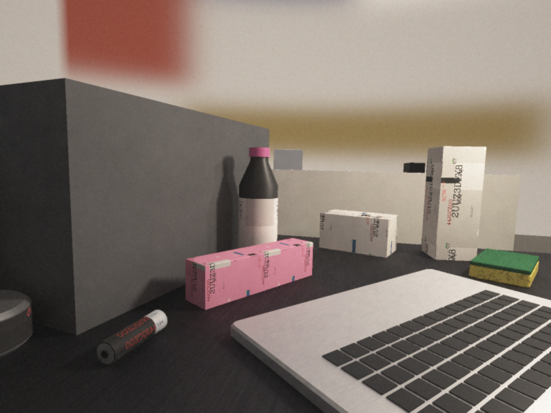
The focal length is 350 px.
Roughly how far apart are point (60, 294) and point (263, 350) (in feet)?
0.625

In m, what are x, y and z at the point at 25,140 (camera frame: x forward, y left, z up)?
(0.314, 0.222, 0.059)

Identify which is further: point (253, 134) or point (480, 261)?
point (253, 134)

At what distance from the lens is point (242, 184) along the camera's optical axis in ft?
1.646

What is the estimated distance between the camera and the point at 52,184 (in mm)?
306

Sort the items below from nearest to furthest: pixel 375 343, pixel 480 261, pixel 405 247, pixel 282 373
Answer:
pixel 282 373 < pixel 375 343 < pixel 480 261 < pixel 405 247

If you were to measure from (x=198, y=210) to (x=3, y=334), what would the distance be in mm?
242

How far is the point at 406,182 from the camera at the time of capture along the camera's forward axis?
3.441ft

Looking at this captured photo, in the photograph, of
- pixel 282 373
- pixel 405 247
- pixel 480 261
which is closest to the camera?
pixel 282 373

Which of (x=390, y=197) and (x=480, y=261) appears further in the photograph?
(x=390, y=197)

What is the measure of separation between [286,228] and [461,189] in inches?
25.12

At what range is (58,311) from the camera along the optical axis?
319 millimetres

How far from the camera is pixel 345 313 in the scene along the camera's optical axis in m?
0.342

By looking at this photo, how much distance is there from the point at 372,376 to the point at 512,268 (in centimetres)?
34.4

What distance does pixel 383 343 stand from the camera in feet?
0.939

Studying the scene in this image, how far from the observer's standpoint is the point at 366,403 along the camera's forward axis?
21.2 cm

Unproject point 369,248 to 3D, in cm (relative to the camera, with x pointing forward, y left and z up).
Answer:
(62.0, -16.5, -7.4)

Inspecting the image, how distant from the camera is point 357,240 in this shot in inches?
24.82

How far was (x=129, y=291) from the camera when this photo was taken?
36.6 centimetres

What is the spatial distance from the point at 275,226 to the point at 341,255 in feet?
0.544

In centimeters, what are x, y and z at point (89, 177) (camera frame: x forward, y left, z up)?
(31.4, 16.5, 2.6)

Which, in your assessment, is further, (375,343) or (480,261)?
(480,261)

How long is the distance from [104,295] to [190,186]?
0.545ft
